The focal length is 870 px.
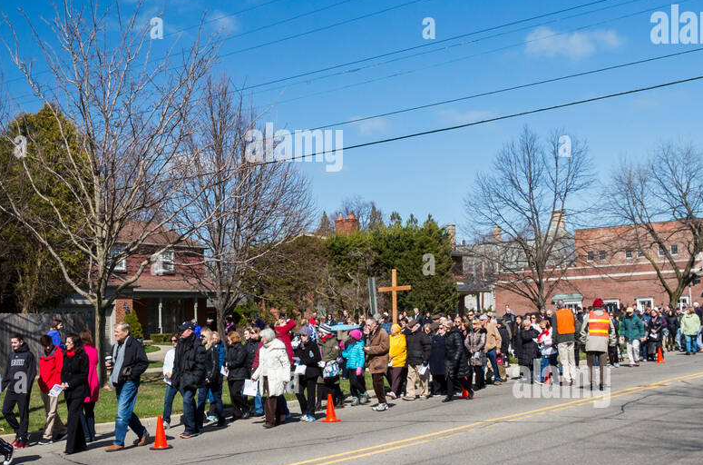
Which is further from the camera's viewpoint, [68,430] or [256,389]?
[256,389]

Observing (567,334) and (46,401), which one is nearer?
(46,401)

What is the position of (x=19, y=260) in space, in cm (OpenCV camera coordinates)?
(-1276, 108, 3259)

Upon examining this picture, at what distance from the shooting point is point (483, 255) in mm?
47226

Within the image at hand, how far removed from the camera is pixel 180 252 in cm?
2945

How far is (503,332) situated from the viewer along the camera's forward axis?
25999 mm

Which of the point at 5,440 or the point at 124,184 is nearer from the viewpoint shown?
the point at 5,440

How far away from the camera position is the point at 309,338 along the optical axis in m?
16.6

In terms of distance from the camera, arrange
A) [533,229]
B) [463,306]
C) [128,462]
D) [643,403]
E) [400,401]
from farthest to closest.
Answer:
[463,306] > [533,229] > [400,401] > [643,403] > [128,462]

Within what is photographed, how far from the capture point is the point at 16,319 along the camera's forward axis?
92.0 feet

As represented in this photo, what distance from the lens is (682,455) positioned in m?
10.6

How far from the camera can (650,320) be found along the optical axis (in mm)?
32846

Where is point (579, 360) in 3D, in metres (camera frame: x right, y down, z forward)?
(6.10, 3.41, 23.94)

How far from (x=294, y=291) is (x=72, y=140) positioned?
1343cm

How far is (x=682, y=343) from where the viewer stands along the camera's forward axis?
128 ft

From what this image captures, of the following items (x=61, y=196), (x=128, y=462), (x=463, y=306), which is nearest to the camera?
(x=128, y=462)

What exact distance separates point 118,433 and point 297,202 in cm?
2135

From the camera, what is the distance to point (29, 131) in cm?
2967

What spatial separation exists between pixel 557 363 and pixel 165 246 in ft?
37.1

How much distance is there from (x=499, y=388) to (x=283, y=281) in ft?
48.6

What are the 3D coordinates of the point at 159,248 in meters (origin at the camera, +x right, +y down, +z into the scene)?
(-5.88, 0.49, 26.19)

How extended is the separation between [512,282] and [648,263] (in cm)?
2762

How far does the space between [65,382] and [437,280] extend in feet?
115
